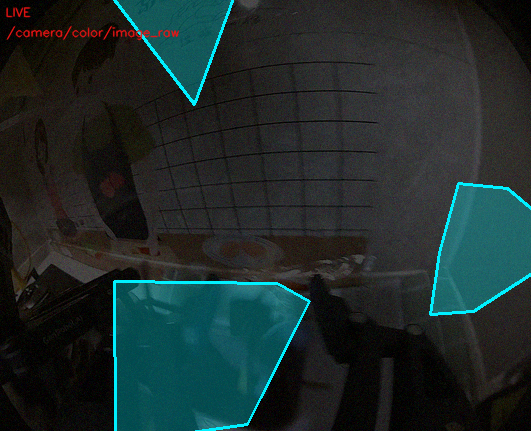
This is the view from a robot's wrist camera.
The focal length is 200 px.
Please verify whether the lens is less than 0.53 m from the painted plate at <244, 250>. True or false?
True
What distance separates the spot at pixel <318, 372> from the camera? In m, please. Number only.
0.191
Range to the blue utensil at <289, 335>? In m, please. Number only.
0.120
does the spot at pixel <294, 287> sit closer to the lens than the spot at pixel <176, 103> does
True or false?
False
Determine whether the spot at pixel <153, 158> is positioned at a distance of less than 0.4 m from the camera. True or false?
True
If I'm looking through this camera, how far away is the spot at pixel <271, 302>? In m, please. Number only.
0.268
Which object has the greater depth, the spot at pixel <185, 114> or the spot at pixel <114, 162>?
spot at pixel <114, 162>
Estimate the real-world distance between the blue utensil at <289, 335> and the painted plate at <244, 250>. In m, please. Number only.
0.164
